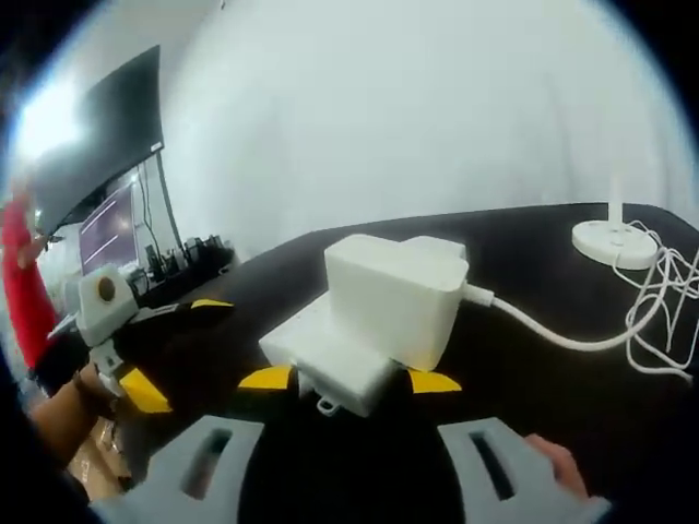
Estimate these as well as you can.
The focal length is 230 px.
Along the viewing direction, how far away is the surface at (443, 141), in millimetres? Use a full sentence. The z-distance from the camera to the surface at (443, 141) is 465 millimetres.
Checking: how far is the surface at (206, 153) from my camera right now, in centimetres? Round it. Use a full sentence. Relative to the camera, the surface at (206, 153) sits at a depth of 105 centimetres.
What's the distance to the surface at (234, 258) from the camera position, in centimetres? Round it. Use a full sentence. The camera sees the surface at (234, 258) at a depth of 127 centimetres.
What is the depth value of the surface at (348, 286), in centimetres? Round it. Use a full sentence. The distance from the camera to the surface at (348, 286) is 11 centimetres.
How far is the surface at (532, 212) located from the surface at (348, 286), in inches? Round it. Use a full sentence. The actual distance between the surface at (532, 212) and the surface at (348, 286) is close to 18 inches.
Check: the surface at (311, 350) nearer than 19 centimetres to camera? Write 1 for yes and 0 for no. 1
